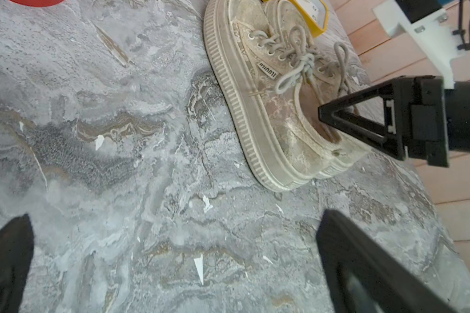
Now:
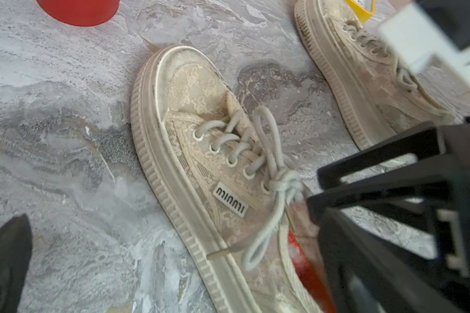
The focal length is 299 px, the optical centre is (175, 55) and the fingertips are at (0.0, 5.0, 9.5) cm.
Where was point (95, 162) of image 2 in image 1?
[27, 162]
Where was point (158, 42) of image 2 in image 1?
[114, 33]
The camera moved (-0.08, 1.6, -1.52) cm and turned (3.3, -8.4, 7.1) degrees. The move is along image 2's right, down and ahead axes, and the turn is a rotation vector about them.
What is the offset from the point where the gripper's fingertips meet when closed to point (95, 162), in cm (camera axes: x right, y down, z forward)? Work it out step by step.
In image 1: (27, 162)
Lens distortion: small
With the camera's turn undone = (27, 162) rotated by (-3.3, 8.4, -7.1) degrees = (90, 190)
Disparity in y = 190 − 162 = 28 px
Pixels from centre = 190 − 55 = 135 px
Depth = (focal length × move down − pixels from centre × move ahead) ÷ disparity = (299 × 1.6 − 135 × (-1.52)) ÷ 28 = (478.4 − (-205.2)) ÷ 28 = 683.6 ÷ 28 = 24.4 cm
Right of the camera ≈ -6.5 cm
Down from the camera ≈ 8.1 cm
From the fingertips = (right, down, depth) − fingertips = (-6.5, 8.1, 24.4) − (0.0, 5.0, 9.5) = (-6.5, 3.1, 14.9) cm
If I closed now, would that point be between the fingertips? no
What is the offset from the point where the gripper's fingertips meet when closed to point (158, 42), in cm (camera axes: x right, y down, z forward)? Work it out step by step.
In image 1: (114, 33)
Lens distortion: small, but non-square pixels can throw off triangulation
Depth ≈ 33.2 cm
Right of the camera = (x − centre x) × depth ÷ focal length = (158 − 175) × 33.2 ÷ 299 = -1.9 cm
Down from the camera = (y − centre y) × depth ÷ focal length = (42 − 55) × 33.2 ÷ 299 = -1.4 cm
From the fingertips = (right, down, depth) − fingertips = (-1.9, -1.4, 33.2) − (0.0, 5.0, 9.5) = (-1.9, -6.4, 23.7) cm
If I closed now, would that point be between the fingertips? no
